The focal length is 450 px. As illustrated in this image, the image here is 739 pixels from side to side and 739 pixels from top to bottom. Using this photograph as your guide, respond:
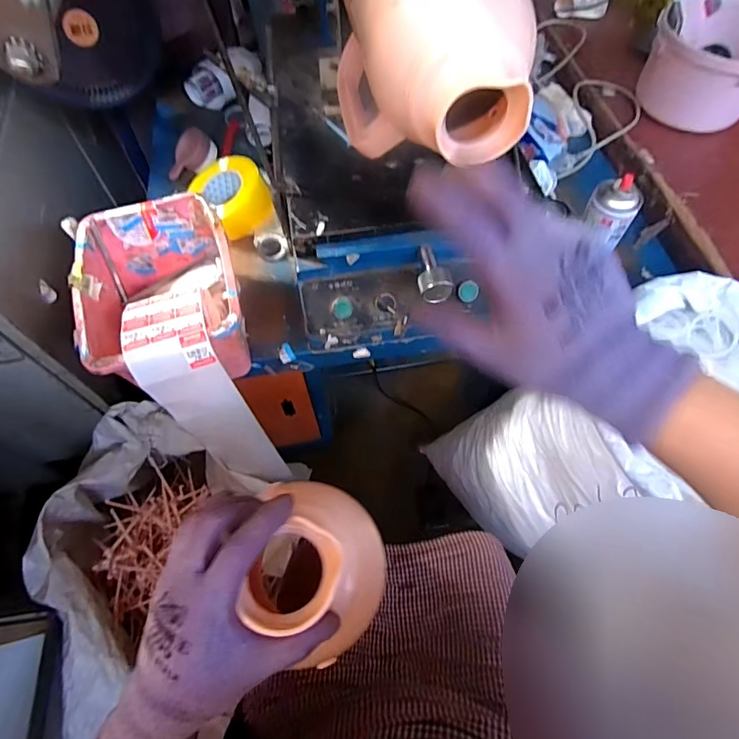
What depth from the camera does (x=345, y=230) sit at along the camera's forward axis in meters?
0.57

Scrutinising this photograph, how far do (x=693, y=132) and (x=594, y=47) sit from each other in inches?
14.02

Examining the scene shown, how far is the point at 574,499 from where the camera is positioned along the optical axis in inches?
24.17

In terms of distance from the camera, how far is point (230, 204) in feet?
2.36

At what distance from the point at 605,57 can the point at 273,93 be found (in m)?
0.90

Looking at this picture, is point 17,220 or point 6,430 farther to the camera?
point 6,430

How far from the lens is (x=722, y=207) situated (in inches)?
29.34

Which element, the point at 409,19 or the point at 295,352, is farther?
the point at 295,352

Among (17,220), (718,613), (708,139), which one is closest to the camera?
(718,613)

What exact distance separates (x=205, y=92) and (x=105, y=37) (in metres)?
0.23

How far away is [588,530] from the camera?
0.60 metres

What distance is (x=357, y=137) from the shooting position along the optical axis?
1.510ft

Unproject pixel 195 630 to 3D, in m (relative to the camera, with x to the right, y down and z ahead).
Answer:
(-0.100, 0.150, 0.261)

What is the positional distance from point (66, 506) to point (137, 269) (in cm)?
37.9

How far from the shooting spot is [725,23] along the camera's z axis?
77.5 cm

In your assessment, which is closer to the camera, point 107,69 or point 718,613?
point 718,613

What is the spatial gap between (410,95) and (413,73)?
1.5 cm

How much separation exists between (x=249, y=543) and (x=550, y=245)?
24.9cm

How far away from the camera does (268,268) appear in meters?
0.71

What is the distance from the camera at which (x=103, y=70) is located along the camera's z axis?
2.133ft

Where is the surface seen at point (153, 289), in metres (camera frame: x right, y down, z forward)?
(-0.306, -0.114, 0.642)

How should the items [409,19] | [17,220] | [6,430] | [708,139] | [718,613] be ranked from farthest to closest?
[708,139] → [6,430] → [17,220] → [718,613] → [409,19]

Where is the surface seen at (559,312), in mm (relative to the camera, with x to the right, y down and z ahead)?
(99, -30, 237)
